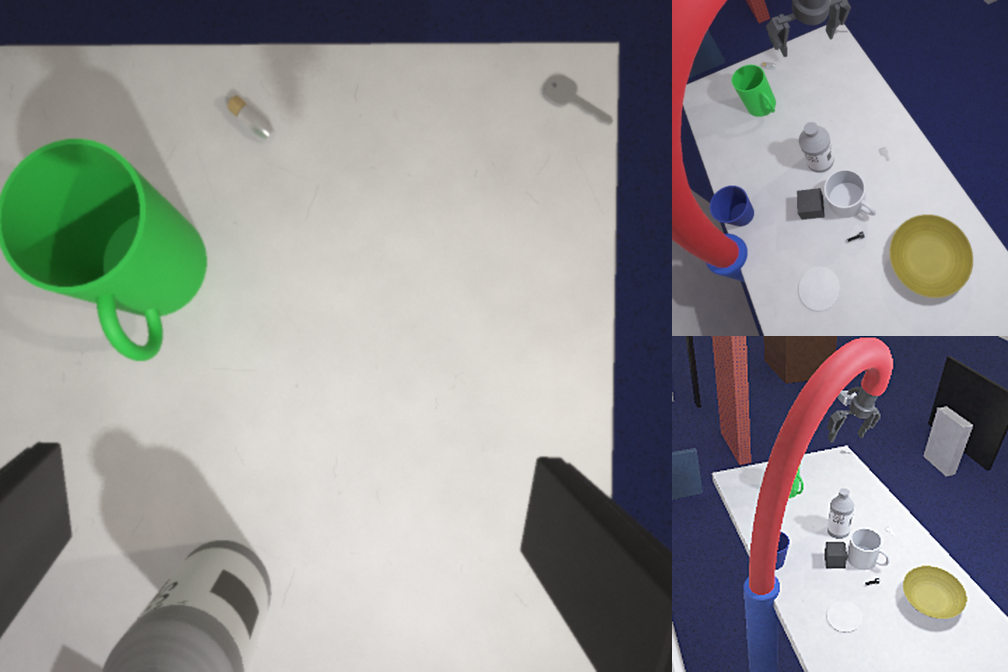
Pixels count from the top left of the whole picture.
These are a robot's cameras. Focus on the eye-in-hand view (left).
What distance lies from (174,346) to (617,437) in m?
1.11

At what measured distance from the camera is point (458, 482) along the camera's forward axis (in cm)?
32.9

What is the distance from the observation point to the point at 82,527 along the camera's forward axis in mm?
327

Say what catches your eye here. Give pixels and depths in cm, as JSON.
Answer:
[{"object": "mug", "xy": [90, 229], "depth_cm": 31.1}, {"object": "plug", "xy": [251, 119], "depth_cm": 33.3}, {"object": "key", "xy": [570, 96], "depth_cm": 34.5}, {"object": "bottle", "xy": [200, 617], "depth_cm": 22.9}]

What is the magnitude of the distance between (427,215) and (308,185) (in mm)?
91

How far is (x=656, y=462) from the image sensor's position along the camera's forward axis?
3.647 ft

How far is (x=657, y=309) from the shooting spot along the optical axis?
1.14 meters

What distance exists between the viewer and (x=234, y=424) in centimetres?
33.2

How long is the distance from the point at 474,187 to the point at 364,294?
11.0 centimetres

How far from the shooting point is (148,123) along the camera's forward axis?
35.0 cm

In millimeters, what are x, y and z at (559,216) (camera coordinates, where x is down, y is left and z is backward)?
(-85, -157, -342)

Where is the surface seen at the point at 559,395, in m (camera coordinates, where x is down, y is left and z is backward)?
(0.041, -0.153, -0.333)

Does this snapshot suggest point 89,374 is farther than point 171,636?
Yes

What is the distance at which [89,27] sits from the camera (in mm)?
1202

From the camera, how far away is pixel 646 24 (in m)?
1.19

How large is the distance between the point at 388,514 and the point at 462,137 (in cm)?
27.7

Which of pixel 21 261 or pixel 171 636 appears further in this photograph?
pixel 21 261

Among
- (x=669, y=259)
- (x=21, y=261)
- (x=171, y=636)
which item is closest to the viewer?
(x=171, y=636)
